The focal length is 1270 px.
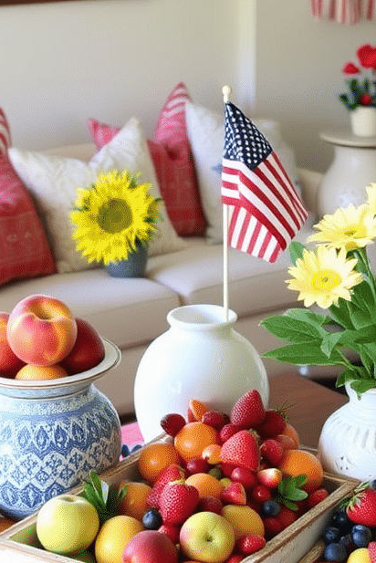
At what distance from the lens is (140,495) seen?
4.95 feet

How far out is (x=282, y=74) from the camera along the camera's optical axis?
4966 mm

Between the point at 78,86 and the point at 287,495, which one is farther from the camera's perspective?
the point at 78,86

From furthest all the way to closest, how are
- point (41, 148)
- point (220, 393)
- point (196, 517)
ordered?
point (41, 148)
point (220, 393)
point (196, 517)

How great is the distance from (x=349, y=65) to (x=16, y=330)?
134 inches

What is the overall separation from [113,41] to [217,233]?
81 centimetres

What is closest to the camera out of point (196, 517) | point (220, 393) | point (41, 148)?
point (196, 517)

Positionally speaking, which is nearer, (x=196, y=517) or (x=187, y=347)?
(x=196, y=517)

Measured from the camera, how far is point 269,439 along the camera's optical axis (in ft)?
5.27

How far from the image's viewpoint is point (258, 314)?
13.6 feet

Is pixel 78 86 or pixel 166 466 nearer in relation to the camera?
pixel 166 466

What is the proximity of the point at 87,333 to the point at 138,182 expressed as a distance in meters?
2.58

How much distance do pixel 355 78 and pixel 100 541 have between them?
12.8 ft

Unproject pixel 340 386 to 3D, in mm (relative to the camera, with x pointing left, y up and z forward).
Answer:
(-208, -143, 1714)

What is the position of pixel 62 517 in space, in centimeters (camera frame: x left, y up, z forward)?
(14, -27, 142)

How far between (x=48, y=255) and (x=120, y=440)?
2298 mm

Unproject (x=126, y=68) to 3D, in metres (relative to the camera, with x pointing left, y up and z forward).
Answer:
(0.22, 0.77, 4.67)

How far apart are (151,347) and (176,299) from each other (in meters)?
2.13

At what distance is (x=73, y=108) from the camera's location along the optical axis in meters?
4.58

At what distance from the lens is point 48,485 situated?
62.7 inches

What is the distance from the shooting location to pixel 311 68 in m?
5.04

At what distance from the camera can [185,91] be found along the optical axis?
4573mm

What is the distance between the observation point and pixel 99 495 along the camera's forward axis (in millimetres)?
1479
